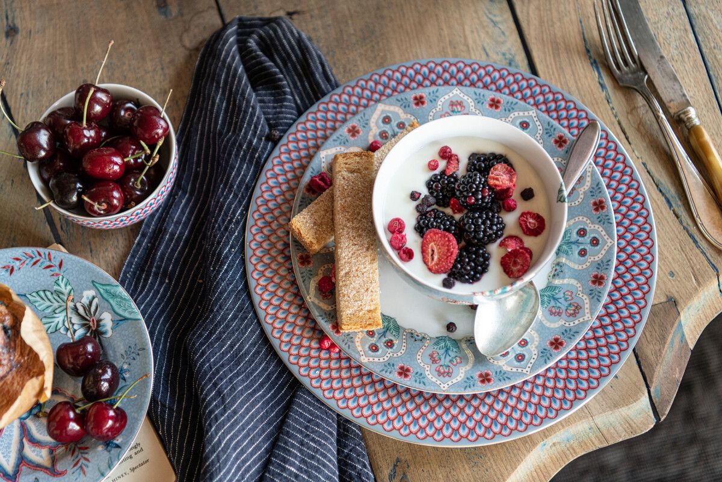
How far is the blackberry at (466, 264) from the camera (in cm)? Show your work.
Opposite edges: (480, 245), (462, 283)
Real size ≈ 2.6 cm
Size in pixels = √((480 - 462)² + (283 - 245)²) = 42 px
Focal length ≈ 1110 px
Depth = focal length × real size / size in pixels = 1110 × 2.6 / 42 = 68.7 cm
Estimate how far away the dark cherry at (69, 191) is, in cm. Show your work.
Opposite edges: (66, 171), (66, 210)
Real size ≈ 2.4 cm
Size in pixels = 210 - 171 = 39 px
Depth = focal length × real size / size in pixels = 1110 × 2.4 / 39 = 68.3 cm
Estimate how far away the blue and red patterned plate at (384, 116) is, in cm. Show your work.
Opposite edges: (244, 252), (658, 252)
Real size ≈ 26.6 cm
Size in pixels = 658 - 244 = 414 px
Depth = focal length × real size / size in pixels = 1110 × 26.6 / 414 = 71.3 cm
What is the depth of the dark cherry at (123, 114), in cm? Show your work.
Opposite edges: (128, 100), (116, 132)
Real size ≈ 2.3 cm
Size in pixels = √((128 - 116)² + (132 - 100)²) = 34 px
Depth = focal length × real size / size in pixels = 1110 × 2.3 / 34 = 75.1 cm
